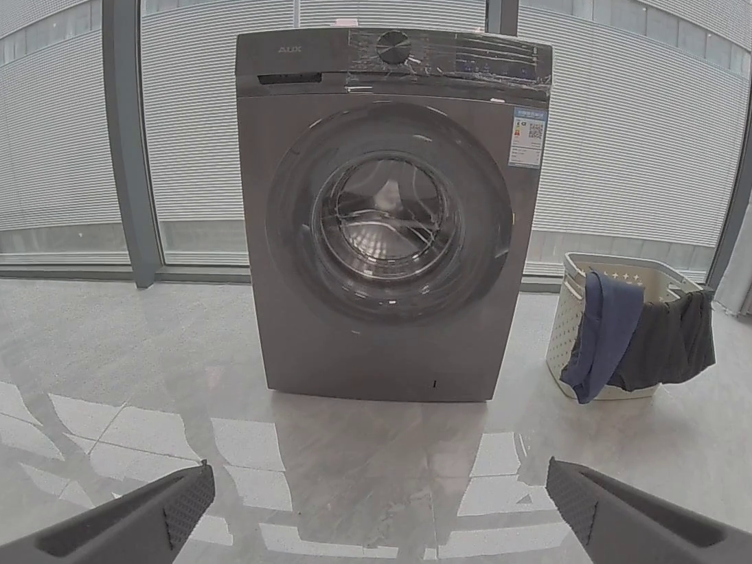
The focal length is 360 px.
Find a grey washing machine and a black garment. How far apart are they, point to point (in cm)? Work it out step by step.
Grey washing machine: pixel (389, 149), depth: about 63.4 cm
Black garment: pixel (669, 347), depth: about 73.3 cm
Difference across the image: about 81.9 cm
Depth difference = 73.3 - 63.4 = 9.9 cm
Distance = sqrt(difference across the image^2 + depth difference^2) = sqrt(81.9^2 + 9.9^2) = 82.5 cm
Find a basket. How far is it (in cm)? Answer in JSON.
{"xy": [659, 281], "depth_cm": 92.6}
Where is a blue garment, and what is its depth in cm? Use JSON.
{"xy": [614, 303], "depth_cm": 70.9}
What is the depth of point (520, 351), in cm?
111.6
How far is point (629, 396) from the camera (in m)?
0.873
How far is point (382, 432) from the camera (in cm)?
81.1
